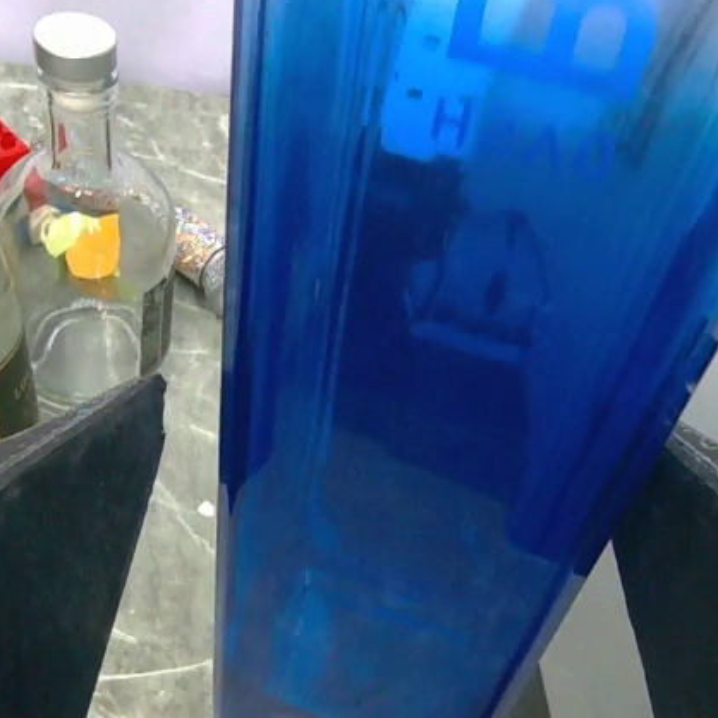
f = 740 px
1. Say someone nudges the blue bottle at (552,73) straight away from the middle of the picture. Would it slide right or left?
Right
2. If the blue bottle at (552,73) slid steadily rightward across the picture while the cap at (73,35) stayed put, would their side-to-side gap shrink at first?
No
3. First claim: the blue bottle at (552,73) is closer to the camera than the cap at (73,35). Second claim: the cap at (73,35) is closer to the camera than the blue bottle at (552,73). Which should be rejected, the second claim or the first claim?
The second claim
